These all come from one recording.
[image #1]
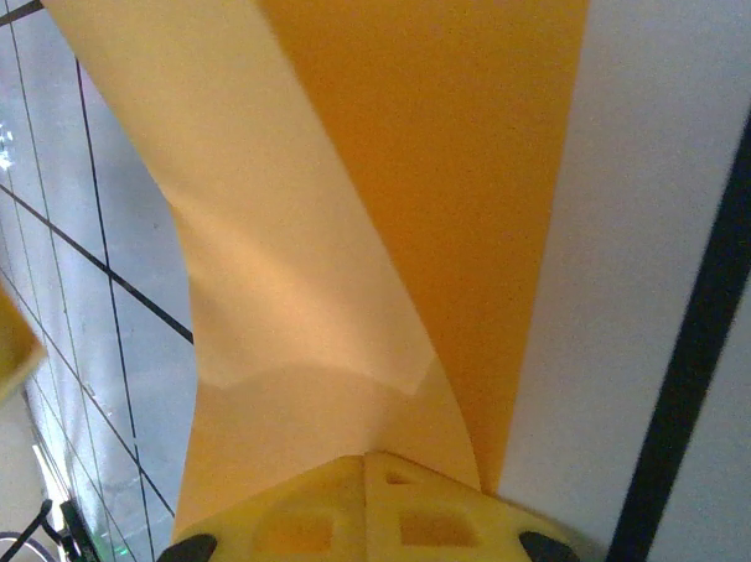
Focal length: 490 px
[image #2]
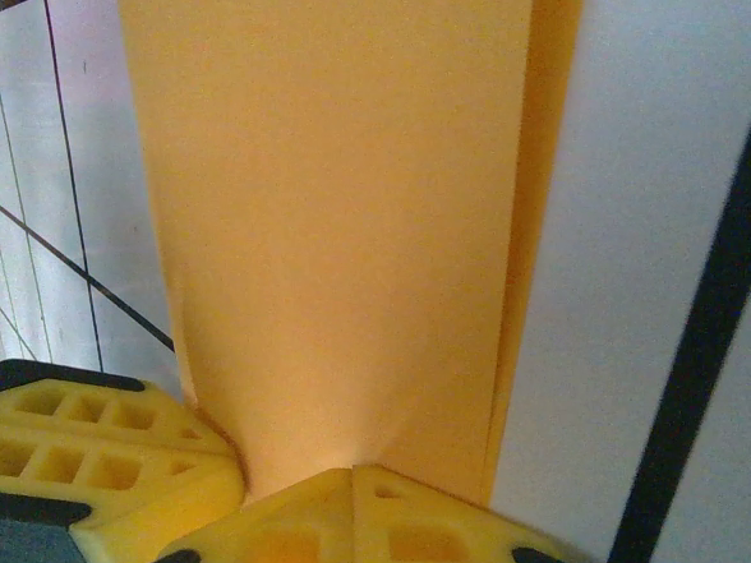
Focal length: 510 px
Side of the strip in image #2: right.
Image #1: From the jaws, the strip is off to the right as seen in the photo.
